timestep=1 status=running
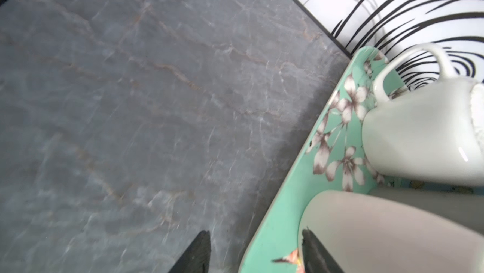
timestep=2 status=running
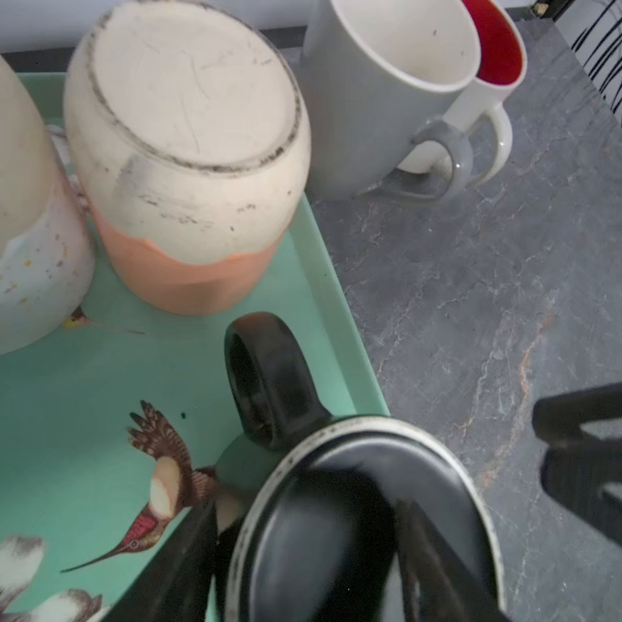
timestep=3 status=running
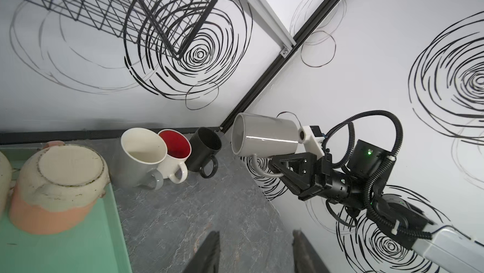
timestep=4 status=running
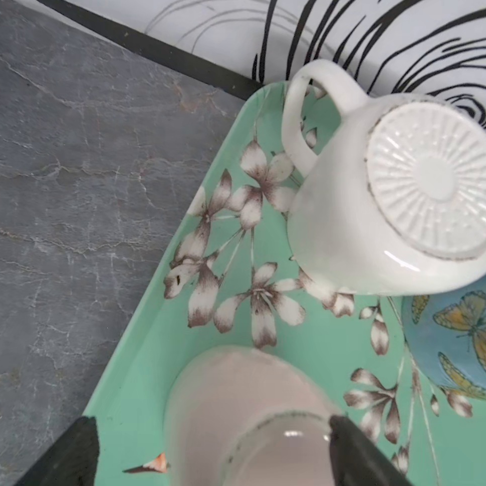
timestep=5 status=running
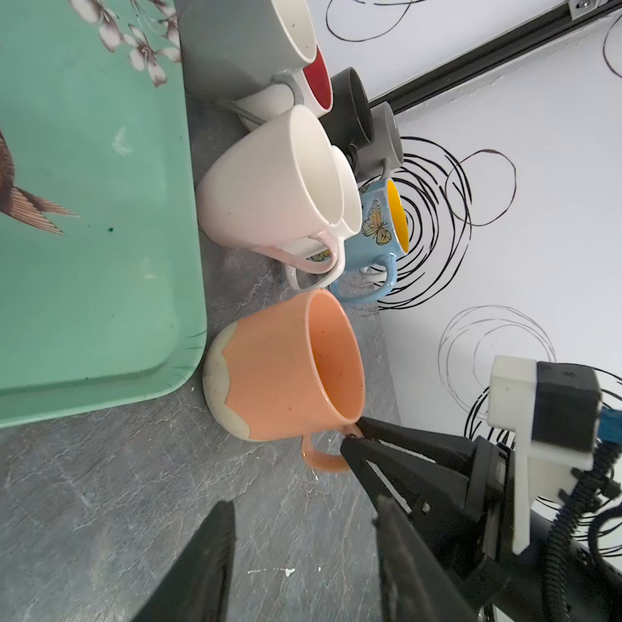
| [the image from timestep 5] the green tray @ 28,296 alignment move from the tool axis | Left: 0.133 m, then up: 0.021 m |
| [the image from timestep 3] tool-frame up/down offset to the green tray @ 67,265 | Down: 0.180 m |
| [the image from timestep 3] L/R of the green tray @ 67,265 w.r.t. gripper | Left |
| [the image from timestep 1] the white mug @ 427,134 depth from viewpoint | 0.146 m |
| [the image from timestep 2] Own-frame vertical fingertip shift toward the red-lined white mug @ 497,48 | Up |
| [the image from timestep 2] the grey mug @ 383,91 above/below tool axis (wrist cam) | Up: 0.101 m |
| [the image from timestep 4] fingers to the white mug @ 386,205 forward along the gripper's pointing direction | 0.072 m |
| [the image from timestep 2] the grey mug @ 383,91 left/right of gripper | Right |
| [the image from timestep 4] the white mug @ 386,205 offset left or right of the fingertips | Right: 0.074 m |
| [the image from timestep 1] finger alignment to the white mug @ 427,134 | Right: 0.136 m, then up: 0.021 m |
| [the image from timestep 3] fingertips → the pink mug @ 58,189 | 0.277 m |
